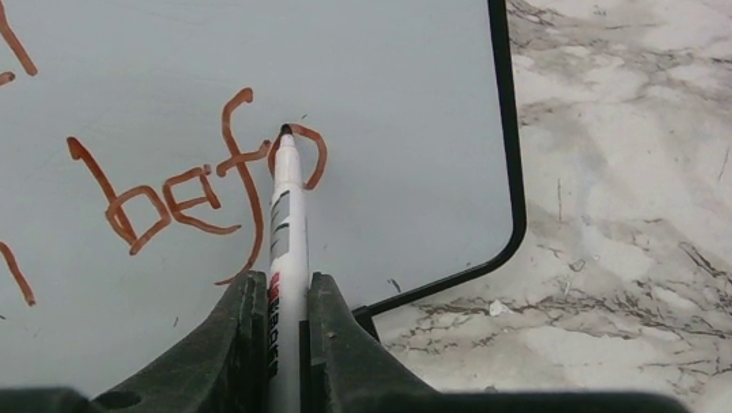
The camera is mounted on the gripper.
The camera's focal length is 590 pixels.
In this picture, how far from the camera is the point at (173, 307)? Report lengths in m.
The camera is 0.223m from the point at (173, 307).
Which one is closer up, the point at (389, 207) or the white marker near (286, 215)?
The white marker near (286, 215), I think.
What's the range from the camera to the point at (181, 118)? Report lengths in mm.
Roughly 185mm.
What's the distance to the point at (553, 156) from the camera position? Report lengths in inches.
I'd estimate 12.0in.
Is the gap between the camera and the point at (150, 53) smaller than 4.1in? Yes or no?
no
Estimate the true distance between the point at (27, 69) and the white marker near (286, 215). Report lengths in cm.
~8.7cm
